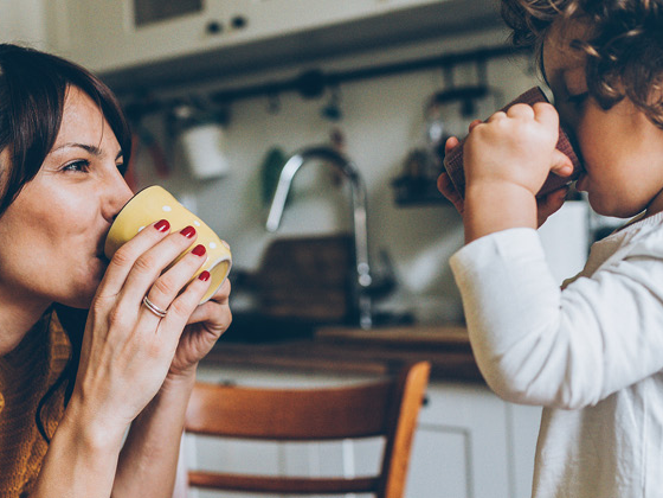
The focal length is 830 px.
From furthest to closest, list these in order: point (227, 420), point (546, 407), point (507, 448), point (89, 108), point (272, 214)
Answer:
point (272, 214), point (507, 448), point (227, 420), point (89, 108), point (546, 407)

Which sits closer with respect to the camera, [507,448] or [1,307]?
[1,307]

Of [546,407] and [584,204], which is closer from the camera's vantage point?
[546,407]

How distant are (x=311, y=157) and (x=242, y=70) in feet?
1.60

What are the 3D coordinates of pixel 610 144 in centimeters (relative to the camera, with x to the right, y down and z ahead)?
(23, -9, 71)

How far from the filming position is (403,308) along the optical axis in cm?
232

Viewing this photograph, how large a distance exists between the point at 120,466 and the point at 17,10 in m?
2.05

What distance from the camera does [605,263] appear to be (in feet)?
2.19

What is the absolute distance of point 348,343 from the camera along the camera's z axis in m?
2.01

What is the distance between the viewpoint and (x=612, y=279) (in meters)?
0.61

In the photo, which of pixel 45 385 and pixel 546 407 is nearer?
pixel 546 407

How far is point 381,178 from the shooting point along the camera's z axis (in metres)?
2.36

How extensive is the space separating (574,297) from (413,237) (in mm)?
1702

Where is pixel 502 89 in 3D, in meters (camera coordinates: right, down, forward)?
(0.43, -0.40, 2.14)

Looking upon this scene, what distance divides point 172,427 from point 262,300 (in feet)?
5.01

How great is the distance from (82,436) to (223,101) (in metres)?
1.99

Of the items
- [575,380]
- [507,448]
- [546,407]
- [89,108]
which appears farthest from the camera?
[507,448]

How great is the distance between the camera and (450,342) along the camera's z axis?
1816 mm

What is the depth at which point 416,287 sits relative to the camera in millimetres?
2315

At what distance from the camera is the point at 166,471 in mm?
1005

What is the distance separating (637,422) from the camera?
0.66m

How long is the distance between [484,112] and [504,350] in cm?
166

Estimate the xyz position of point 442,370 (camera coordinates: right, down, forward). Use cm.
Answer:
(22, 24, 166)
